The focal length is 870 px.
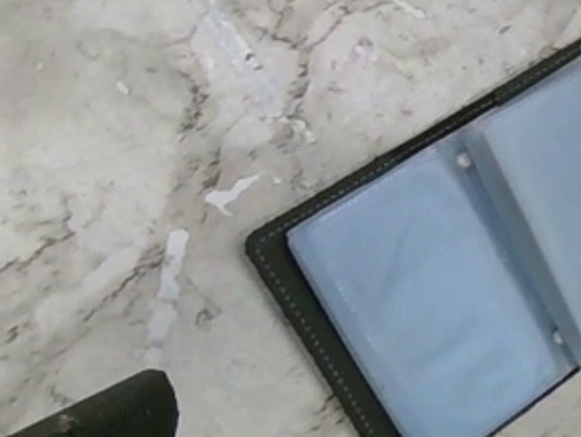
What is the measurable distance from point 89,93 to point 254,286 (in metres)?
0.076

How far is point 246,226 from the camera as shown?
288 millimetres

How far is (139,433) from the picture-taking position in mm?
137

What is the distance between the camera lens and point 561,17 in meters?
0.310

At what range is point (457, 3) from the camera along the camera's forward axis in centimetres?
30.3

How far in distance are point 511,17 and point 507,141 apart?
0.160 ft

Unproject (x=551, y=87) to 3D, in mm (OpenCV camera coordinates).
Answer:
(90, -46, 295)

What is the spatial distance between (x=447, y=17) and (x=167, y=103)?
0.099 m

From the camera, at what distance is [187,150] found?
28.5cm

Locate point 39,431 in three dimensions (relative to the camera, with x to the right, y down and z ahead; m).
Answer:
(-0.031, 0.027, 0.117)

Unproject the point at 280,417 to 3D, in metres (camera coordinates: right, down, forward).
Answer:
(-0.003, 0.065, 0.288)

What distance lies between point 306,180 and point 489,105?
0.069 metres

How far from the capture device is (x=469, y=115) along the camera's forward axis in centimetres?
29.9

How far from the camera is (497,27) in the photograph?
0.306 m

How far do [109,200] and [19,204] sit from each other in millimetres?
25

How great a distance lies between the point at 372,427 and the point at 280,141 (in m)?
0.098

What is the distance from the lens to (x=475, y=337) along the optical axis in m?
0.292

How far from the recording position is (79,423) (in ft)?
0.393
